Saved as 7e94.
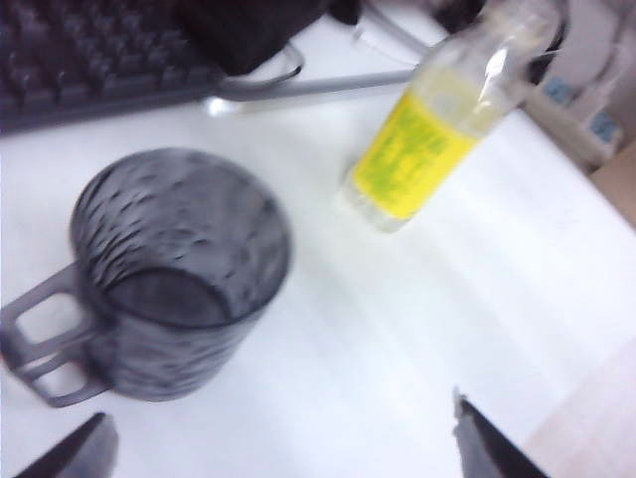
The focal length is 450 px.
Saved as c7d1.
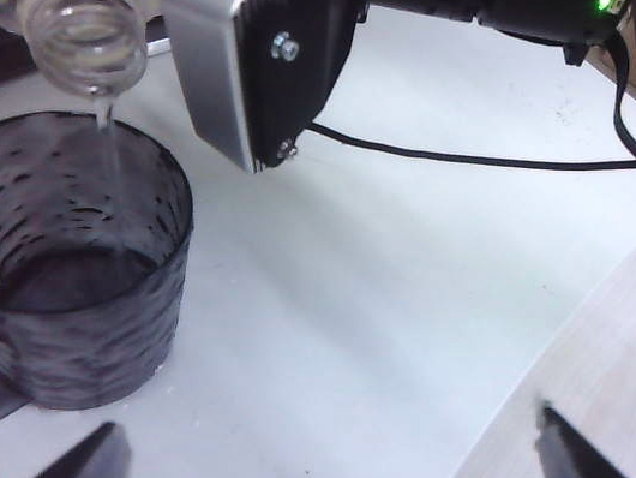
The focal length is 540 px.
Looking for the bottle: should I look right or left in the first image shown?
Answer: Right.
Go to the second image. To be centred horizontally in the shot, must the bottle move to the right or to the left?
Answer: Right.
